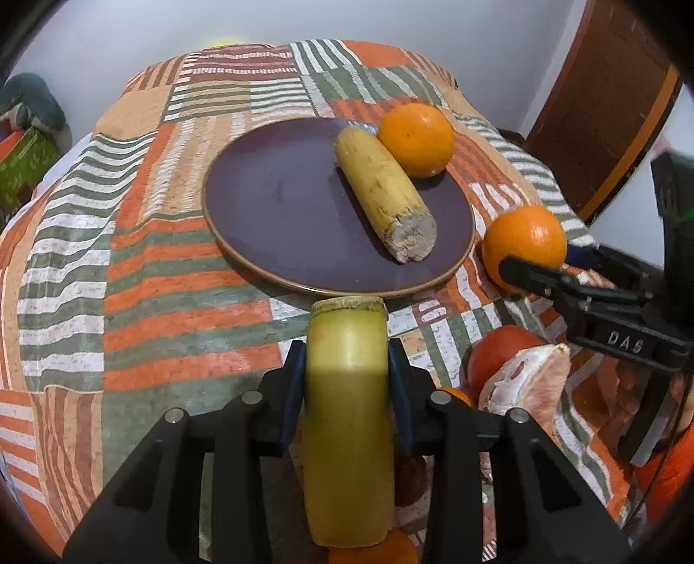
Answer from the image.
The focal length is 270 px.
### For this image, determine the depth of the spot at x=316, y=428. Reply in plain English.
The depth of the spot at x=316, y=428 is 0.086 m.

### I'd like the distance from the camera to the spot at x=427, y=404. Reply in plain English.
Looking through the camera, the spot at x=427, y=404 is about 0.073 m away.

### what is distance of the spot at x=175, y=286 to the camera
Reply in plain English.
The range from the camera to the spot at x=175, y=286 is 0.128 m.

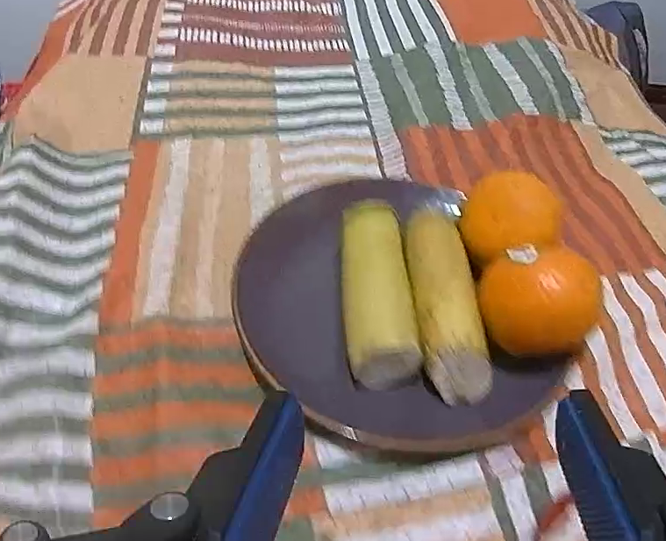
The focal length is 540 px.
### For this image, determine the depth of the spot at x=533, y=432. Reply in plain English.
The depth of the spot at x=533, y=432 is 0.253 m.

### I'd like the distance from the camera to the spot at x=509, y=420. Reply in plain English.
Looking through the camera, the spot at x=509, y=420 is about 0.241 m away.

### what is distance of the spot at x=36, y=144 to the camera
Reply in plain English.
The range from the camera to the spot at x=36, y=144 is 0.370 m.

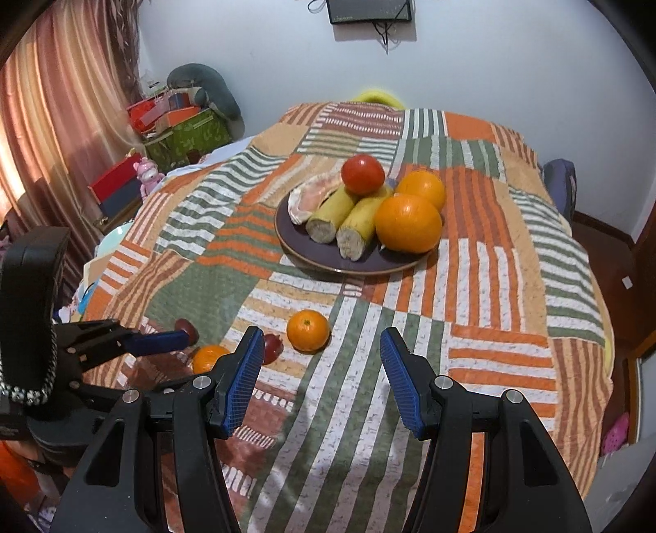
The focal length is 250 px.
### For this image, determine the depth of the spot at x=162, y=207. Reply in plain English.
The depth of the spot at x=162, y=207 is 0.367 m.

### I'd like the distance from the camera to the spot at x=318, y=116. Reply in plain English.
Looking through the camera, the spot at x=318, y=116 is about 0.524 m away.

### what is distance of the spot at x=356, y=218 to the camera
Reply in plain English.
The range from the camera to the spot at x=356, y=218 is 0.247 m.

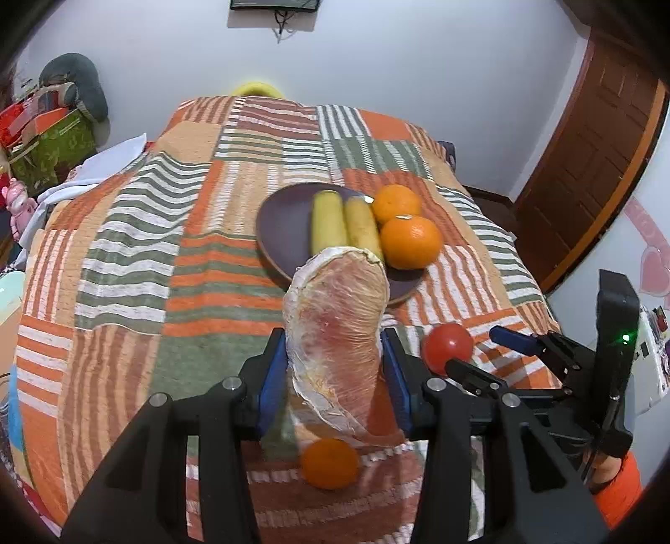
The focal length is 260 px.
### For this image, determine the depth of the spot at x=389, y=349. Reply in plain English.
The depth of the spot at x=389, y=349 is 0.099 m.

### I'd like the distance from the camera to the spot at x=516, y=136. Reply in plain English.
Looking through the camera, the spot at x=516, y=136 is about 1.380 m away.

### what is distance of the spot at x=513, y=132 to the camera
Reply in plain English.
The range from the camera to the spot at x=513, y=132 is 1.351 m.

